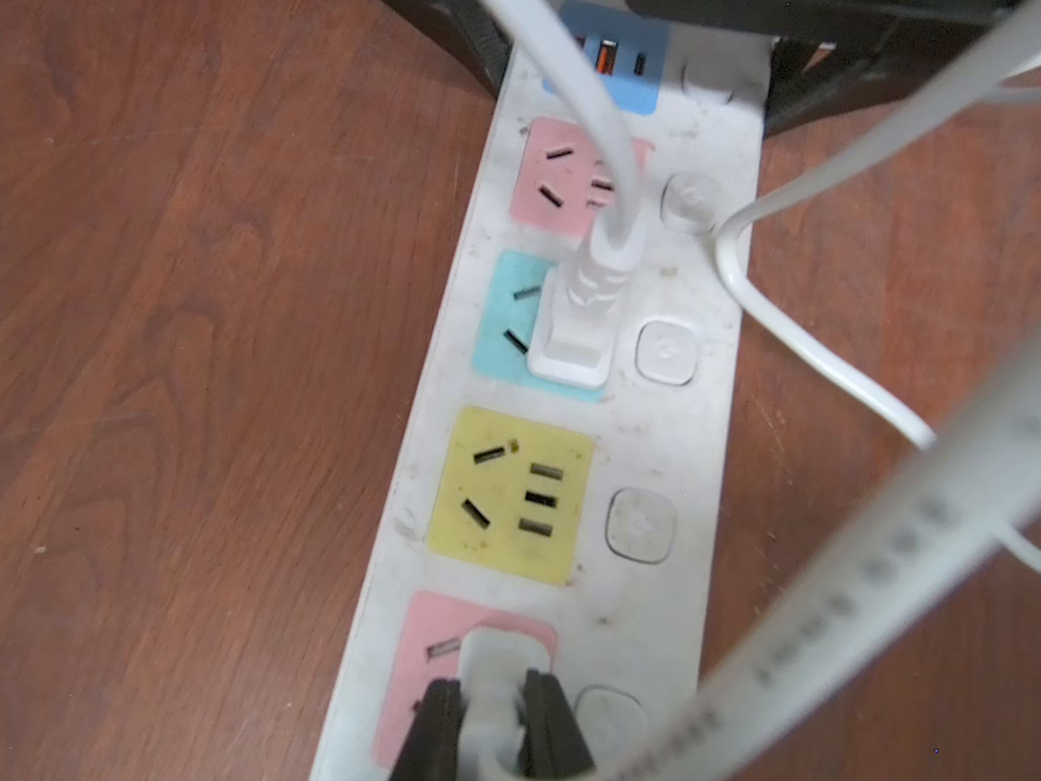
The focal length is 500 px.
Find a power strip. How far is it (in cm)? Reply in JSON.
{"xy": [552, 506], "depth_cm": 11.8}
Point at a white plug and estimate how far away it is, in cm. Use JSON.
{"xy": [576, 322], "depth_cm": 12.1}
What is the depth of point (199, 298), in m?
0.16
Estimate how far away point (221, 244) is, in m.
0.17
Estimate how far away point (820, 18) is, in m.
0.12
